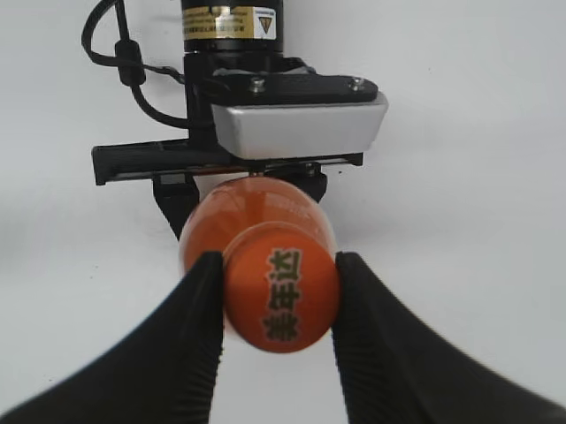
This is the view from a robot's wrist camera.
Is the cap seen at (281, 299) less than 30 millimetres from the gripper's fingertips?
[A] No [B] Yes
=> B
